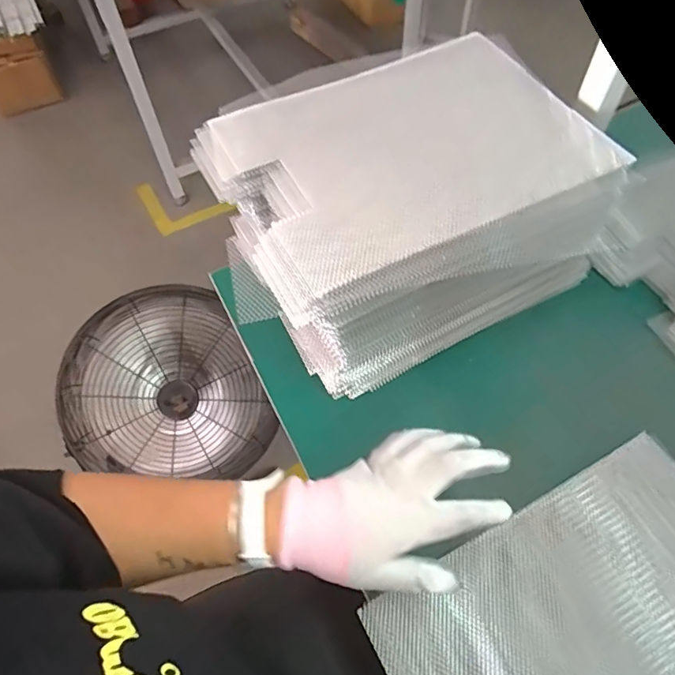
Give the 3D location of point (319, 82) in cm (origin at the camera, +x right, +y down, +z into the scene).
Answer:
(-1.9, -26.9, 53.5)

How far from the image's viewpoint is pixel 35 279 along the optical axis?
1912 mm

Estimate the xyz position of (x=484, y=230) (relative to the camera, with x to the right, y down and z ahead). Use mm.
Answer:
(126, -92, 435)

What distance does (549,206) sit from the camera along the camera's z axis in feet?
1.501

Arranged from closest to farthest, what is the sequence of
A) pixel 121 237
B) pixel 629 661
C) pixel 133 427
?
pixel 629 661 < pixel 133 427 < pixel 121 237

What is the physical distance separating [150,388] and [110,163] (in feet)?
4.208

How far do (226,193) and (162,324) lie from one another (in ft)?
1.942

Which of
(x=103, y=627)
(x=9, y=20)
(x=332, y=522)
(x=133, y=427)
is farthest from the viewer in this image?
(x=9, y=20)

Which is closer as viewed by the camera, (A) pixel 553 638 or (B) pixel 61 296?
(A) pixel 553 638

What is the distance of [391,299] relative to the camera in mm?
444

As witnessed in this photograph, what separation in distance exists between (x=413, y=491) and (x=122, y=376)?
0.796m

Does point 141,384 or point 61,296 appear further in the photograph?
point 61,296

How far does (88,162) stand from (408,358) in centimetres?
186.2

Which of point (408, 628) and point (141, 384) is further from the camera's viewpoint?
point (141, 384)

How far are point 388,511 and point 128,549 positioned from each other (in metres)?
0.191

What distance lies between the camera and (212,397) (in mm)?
1045

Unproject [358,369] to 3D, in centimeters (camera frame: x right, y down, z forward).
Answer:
(2.1, 3.2, 51.1)

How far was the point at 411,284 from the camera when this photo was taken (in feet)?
1.453

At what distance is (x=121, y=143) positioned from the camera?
189.6 centimetres

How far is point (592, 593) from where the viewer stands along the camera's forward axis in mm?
437

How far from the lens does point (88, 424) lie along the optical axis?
97.8 centimetres

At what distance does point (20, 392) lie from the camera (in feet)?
6.208

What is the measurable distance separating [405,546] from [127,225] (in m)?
1.880
